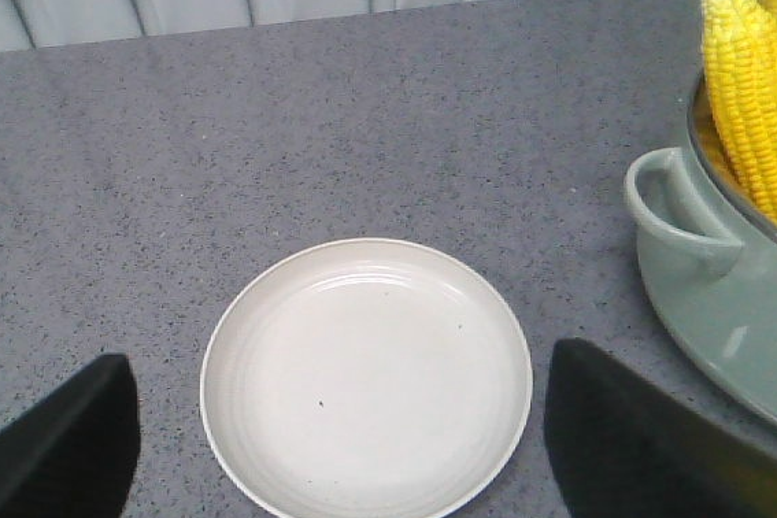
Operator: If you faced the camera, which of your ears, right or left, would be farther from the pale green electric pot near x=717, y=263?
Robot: Right
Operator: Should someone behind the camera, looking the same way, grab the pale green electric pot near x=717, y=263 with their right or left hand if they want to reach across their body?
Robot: Left
